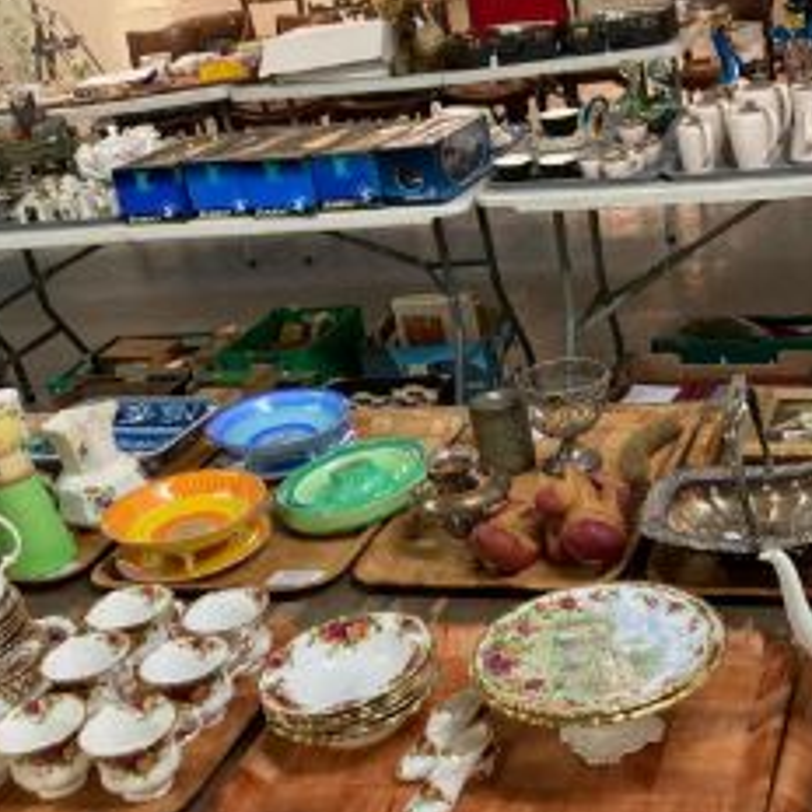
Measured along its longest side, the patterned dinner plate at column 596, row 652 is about 0.20 m.
